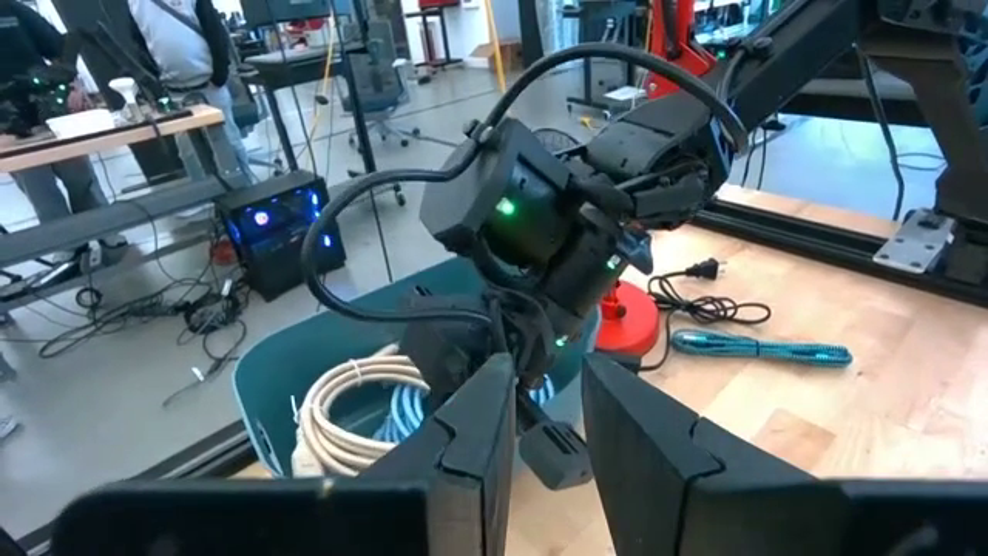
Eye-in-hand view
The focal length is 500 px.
Q1. Need to align with the bin at pixel (264, 371): what's my horizontal and vertical correction?
A1. left 8.3 in and down 6.3 in

Q2. How far ahead of the fingertips is the bin at pixel (264, 371), measured along the gripper's pointing direction?
A2. 10.9 in

